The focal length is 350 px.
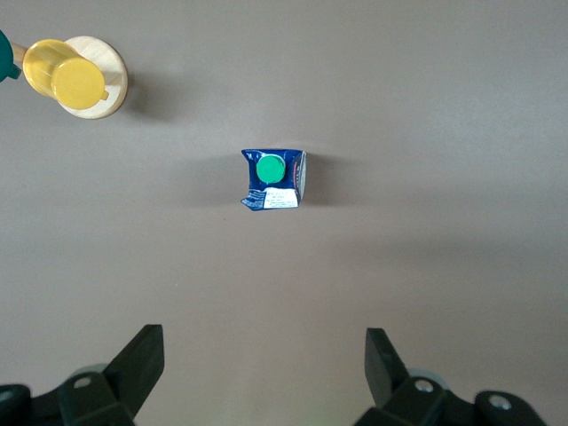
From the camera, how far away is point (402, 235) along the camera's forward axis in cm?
59.6

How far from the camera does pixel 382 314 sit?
2.043 ft

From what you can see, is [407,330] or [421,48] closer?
[421,48]

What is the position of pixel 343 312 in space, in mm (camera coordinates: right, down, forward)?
(102, 175, 627)

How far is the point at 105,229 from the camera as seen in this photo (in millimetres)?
627

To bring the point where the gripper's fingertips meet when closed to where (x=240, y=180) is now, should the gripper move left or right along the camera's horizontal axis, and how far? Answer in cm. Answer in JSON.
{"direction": "left", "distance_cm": 7.1}

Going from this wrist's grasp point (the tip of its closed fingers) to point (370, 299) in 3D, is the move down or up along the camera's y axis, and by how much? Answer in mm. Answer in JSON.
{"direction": "down", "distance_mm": 87}

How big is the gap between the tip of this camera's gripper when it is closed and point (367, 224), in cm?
46.0

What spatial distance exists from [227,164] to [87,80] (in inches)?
9.23

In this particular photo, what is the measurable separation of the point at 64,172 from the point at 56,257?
0.535ft

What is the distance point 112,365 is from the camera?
0.379ft

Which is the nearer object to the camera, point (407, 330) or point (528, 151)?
point (528, 151)

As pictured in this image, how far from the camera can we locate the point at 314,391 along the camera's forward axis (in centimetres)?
65.8

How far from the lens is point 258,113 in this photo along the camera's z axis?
0.575 m

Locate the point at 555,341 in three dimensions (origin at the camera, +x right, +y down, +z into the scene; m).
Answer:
(0.480, 0.223, 0.611)

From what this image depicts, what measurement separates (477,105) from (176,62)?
0.497 meters

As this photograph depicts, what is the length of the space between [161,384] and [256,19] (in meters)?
0.690

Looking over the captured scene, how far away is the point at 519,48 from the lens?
1.750 feet

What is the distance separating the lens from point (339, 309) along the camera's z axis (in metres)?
0.626

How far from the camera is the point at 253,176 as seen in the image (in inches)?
15.76

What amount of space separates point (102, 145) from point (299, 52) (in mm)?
374

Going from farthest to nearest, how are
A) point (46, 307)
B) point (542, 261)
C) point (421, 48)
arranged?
point (46, 307), point (542, 261), point (421, 48)

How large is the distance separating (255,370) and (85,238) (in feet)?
1.324

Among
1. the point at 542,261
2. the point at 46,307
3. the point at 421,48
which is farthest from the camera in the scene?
the point at 46,307

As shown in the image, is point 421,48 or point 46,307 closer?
point 421,48

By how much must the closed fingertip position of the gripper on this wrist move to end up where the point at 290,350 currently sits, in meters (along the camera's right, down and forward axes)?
(0.018, 0.189, 0.481)

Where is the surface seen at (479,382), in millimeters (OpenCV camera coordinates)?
(359, 307, 634)
